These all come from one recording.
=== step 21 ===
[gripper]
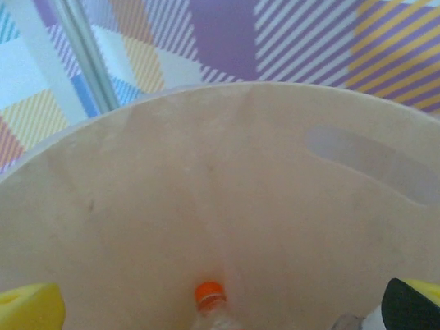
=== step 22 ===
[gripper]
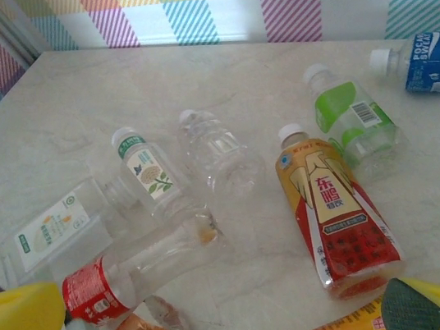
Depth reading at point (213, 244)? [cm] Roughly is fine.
It's about 34 cm away.

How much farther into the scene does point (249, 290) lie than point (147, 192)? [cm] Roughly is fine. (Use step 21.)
About 8 cm further away.

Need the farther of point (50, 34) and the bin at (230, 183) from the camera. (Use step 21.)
Point (50, 34) is the farther one.

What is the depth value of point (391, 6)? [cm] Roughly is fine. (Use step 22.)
It's about 43 cm away.

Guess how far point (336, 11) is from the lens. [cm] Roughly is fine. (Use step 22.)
About 46 cm.

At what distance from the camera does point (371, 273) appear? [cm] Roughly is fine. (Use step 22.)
Point (371, 273) sits about 24 cm away.

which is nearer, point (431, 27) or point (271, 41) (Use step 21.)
Point (431, 27) is closest.

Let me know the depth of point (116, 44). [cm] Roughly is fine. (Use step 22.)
67 cm from the camera.

